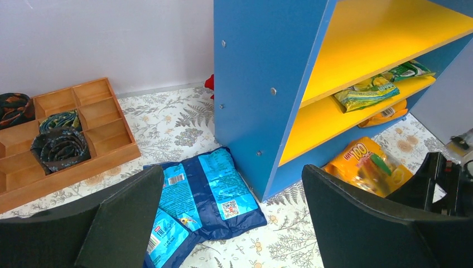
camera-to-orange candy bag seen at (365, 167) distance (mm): 501
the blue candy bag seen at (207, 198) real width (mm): 154
